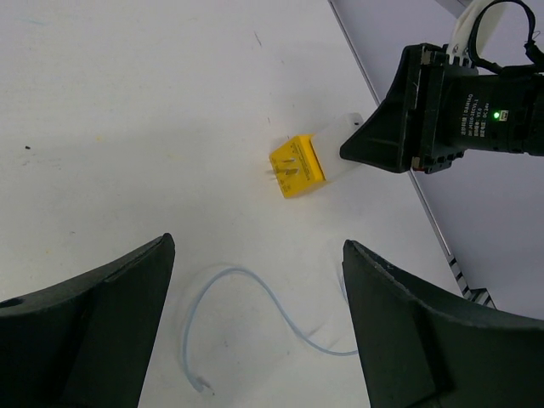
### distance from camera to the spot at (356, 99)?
59.5 centimetres

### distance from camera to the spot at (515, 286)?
61.2 centimetres

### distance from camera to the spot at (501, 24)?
52.6 centimetres

